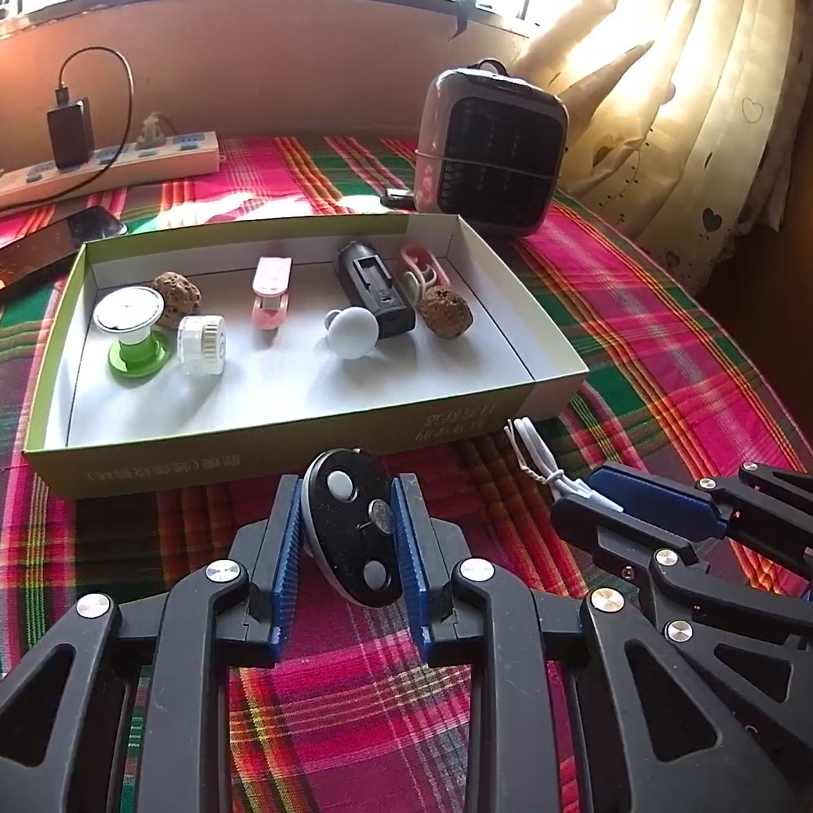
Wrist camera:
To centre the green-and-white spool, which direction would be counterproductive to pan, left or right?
right
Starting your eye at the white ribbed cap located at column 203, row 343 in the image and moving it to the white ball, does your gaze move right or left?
right
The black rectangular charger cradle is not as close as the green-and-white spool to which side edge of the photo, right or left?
left
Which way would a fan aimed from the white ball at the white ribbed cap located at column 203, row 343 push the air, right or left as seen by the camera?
left
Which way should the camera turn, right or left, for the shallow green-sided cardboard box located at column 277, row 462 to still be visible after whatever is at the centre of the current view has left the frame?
left
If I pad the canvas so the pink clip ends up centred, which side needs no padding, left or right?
right
